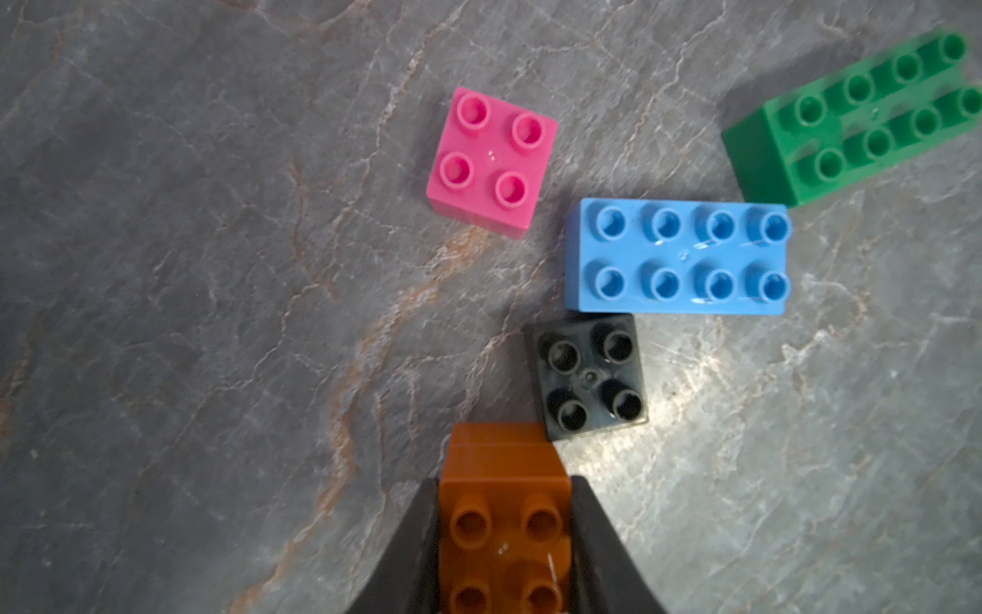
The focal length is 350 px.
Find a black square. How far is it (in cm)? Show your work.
Position in the image: (584, 354)
Opposite edges: (577, 318), (597, 431)
Span in pixels = √((597 - 577)² + (431 - 318)²) = 115 px
Actual span ≈ 3.2 cm
Distance = focal length × actual span / span in pixels = 350 × 3.2 / 115 = 9.7 cm
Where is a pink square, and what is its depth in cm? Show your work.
Position in the image: (496, 141)
Opposite edges: (439, 147), (542, 179)
Span in pixels = √((542 - 439)² + (179 - 147)²) = 108 px
Actual span ≈ 3.2 cm
Distance = focal length × actual span / span in pixels = 350 × 3.2 / 108 = 10.4 cm
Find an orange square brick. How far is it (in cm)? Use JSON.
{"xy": [506, 487], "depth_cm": 7.9}
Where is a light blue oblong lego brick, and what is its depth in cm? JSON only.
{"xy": [656, 257], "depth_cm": 10.5}
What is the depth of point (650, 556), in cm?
12.5
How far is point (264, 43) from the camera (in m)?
0.117
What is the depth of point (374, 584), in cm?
6.1
